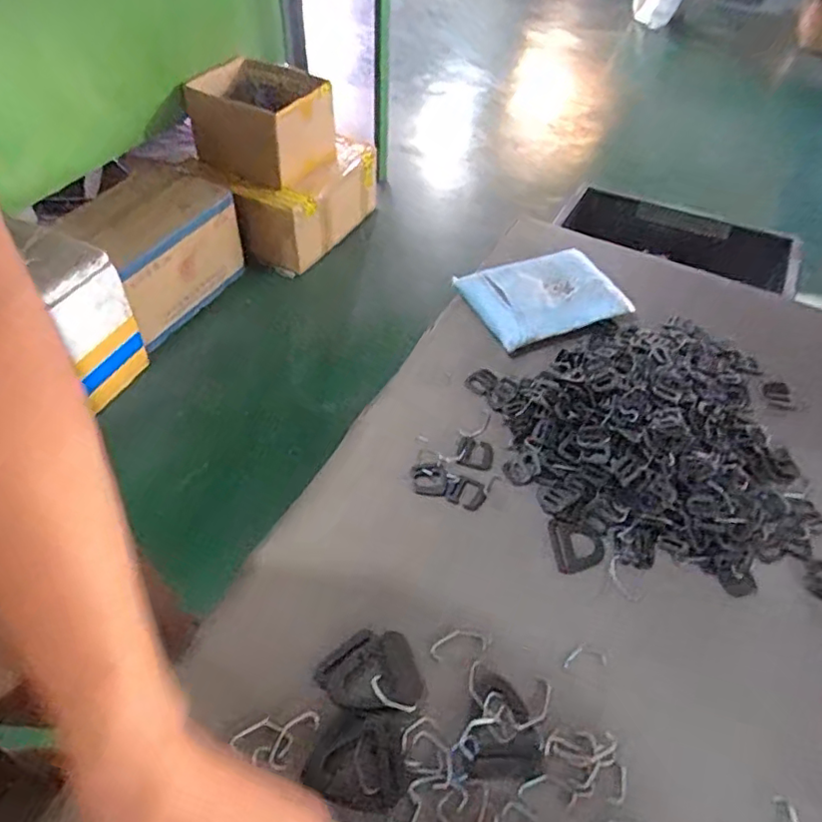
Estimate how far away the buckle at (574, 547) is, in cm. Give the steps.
Edge pixels: (550, 545), (604, 546)
Real size ≈ 4.4 cm
Size in the image = sqrt((604 - 550)^2 + (546 - 545)^2) = 54 px
Focal length ≈ 620 px
Depth = focal length * real size / size in the image = 620 * 4.4 / 54 = 50.5 cm
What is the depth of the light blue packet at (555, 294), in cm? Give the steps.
Edge pixels: (453, 279), (634, 311)
Real size ≈ 20.2 cm
Size in the image = sqrt((634 - 453)^2 + (311 - 279)^2) = 184 px
Depth = focal length * real size / size in the image = 620 * 20.2 / 184 = 68.1 cm
